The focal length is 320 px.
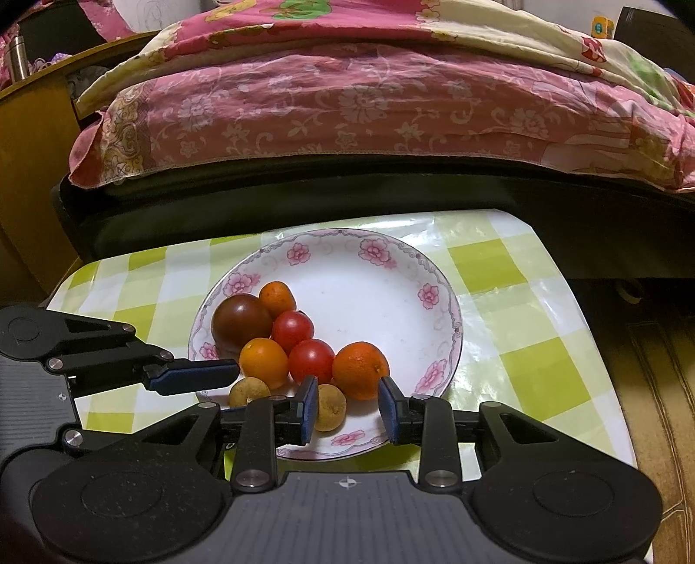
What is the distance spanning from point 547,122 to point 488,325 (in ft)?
0.706

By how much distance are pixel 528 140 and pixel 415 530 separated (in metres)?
0.335

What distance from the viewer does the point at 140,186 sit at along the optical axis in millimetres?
301

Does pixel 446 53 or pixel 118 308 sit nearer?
pixel 446 53

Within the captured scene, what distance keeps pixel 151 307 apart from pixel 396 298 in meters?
0.226

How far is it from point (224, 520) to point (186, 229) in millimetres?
347

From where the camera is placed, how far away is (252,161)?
287mm

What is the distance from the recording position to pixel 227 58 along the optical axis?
24.2 cm

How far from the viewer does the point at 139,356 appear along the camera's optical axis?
13.0 cm

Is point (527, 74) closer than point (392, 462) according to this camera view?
No

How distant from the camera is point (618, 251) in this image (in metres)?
0.330

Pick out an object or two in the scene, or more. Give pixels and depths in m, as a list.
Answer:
- green-and-white checked tablecloth (526,360): 0.201 m
- pink floral bedspread (369,100): 0.242 m

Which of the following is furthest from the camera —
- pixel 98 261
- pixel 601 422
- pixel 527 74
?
pixel 98 261

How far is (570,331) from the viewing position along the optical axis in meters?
0.209

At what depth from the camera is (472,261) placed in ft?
0.865

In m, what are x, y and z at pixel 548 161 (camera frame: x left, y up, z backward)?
(-0.202, 0.147, -0.259)

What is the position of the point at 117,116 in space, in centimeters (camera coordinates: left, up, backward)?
(26.5, 21.6, -24.5)

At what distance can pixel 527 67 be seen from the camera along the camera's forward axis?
221 millimetres
